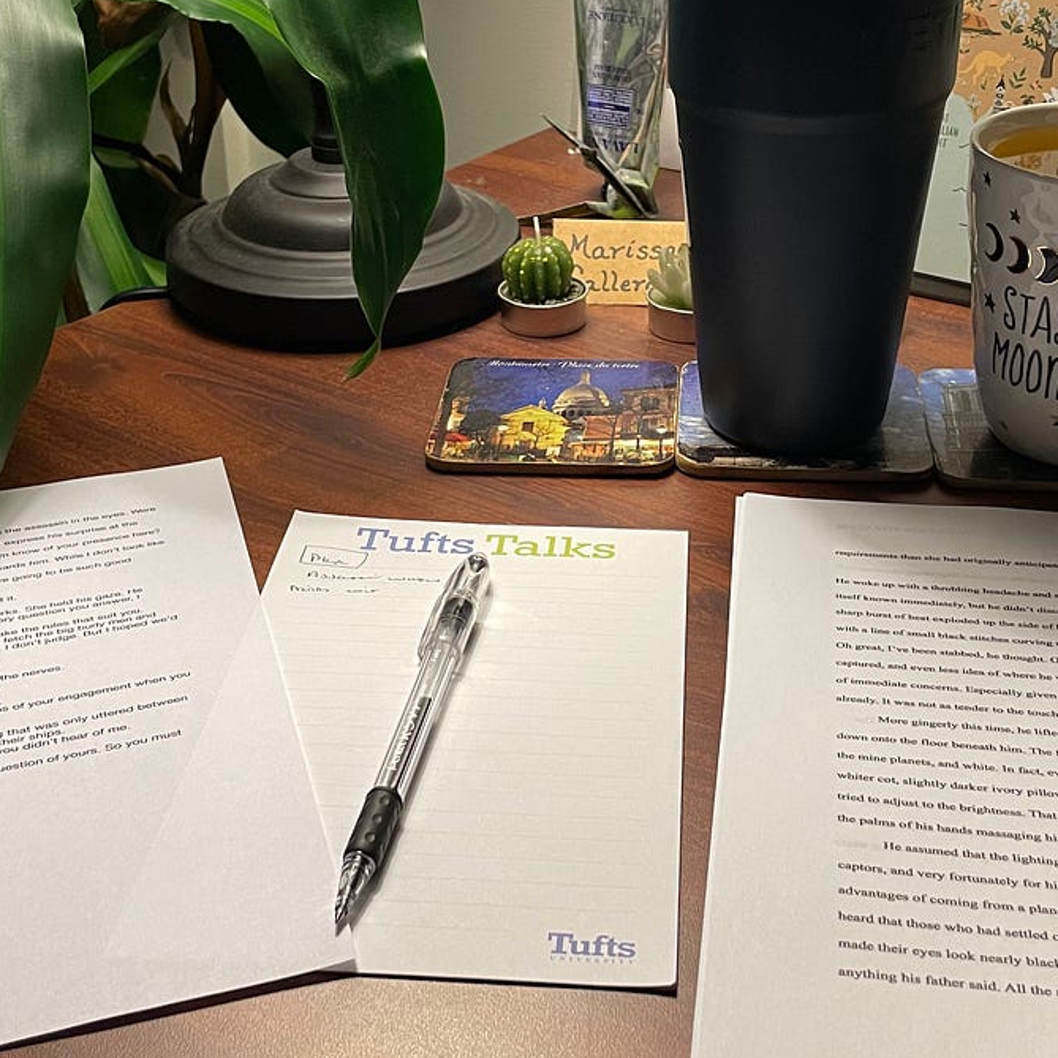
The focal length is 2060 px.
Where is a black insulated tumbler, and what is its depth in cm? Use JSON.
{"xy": [807, 135], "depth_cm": 67.2}
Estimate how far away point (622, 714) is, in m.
0.607
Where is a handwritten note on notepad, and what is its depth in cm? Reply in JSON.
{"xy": [505, 742], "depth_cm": 59.7}
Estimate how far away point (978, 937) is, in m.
0.527
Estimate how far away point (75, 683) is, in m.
0.620
